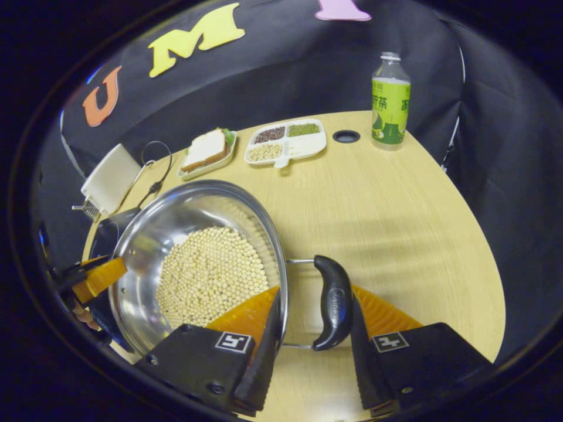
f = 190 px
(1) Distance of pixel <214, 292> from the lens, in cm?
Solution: 20 cm
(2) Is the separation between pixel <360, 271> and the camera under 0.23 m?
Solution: yes
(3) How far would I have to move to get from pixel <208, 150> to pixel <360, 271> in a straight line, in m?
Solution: 0.40 m
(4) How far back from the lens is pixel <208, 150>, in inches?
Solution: 15 in
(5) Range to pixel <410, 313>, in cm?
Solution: 13 cm
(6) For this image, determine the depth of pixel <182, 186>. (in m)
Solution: 0.23 m
